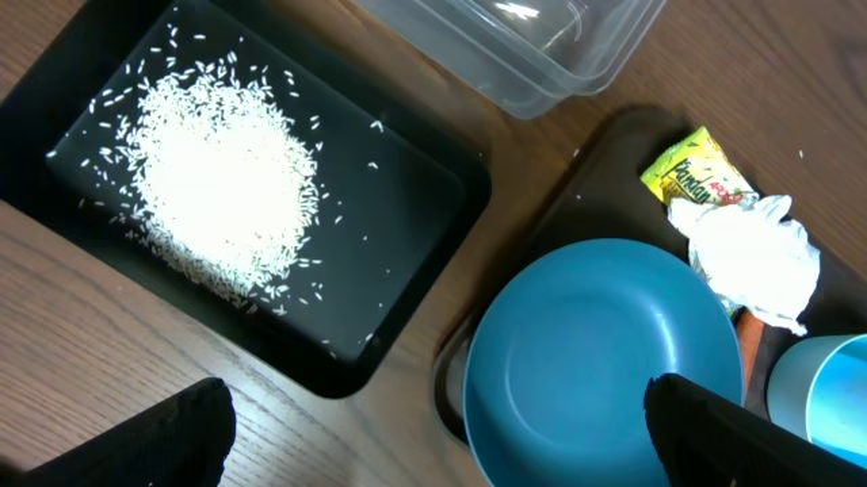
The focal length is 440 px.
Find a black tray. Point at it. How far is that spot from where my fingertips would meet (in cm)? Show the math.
Where the fingertips would meet: at (431, 401), depth ≈ 9.5 cm
Black tray: at (411, 203), depth ≈ 32.5 cm
Ahead = object depth − fingertip depth = 32.5 − 9.5 = 23.0 cm
Right of the fingertips ≈ -1.7 cm
Down from the fingertips ≈ -6.5 cm
Straight-line distance = √(ahead² + right² + down²) = √(23.0² + (-1.7)² + (-6.5)²) = 24.0 cm
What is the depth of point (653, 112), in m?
0.36
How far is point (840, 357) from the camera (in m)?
0.36
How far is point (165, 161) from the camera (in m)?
0.30
